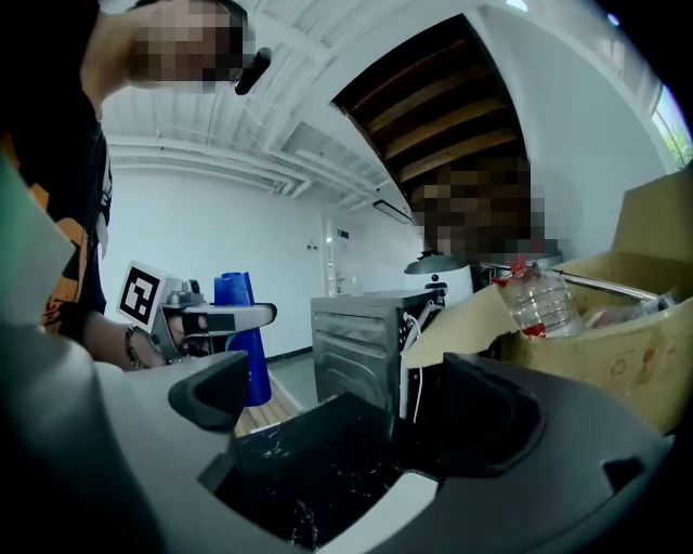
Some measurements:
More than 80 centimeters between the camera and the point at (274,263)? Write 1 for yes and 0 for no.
1
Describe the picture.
A fisheye view from a gripper shows a white-walled room with a person on the left holding a device with a black-and-white marker, a blue object, a metal appliance, and a cardboard box with a clear plastic bottle on the right.
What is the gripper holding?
The gripper doesn't appear to be holding anything.
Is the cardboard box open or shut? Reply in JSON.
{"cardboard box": "open"}
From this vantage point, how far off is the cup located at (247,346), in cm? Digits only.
17
